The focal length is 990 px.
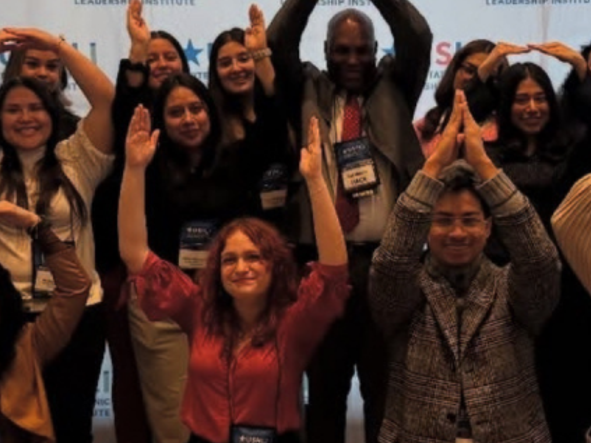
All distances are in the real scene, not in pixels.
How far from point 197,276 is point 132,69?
0.76 m

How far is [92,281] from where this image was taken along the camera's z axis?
3000 mm

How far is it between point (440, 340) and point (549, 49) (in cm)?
109

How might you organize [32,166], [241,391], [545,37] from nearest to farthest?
[241,391], [32,166], [545,37]

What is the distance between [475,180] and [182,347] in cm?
131

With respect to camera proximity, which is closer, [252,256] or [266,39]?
[252,256]

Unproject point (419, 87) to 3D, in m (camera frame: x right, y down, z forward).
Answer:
(0.40, -0.43, 3.13)

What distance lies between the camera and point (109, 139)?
3.10 metres

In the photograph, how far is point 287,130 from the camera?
313cm

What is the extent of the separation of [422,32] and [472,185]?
90cm

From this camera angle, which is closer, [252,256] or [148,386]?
[252,256]

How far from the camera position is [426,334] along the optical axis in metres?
2.43

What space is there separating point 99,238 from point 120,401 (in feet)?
2.08

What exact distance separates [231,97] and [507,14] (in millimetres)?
1854

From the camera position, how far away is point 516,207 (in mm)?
2295

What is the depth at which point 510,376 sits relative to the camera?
242 cm

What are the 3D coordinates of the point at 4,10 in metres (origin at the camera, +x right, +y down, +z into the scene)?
(-1.28, -0.94, 4.55)

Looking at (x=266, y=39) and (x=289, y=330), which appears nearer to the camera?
(x=289, y=330)

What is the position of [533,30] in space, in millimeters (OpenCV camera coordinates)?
(1101, -887, 4459)

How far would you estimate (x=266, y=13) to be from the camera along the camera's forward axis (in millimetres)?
4618

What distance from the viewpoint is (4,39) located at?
3.02m

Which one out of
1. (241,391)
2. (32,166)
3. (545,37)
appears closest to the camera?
(241,391)

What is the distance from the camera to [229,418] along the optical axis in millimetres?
2443
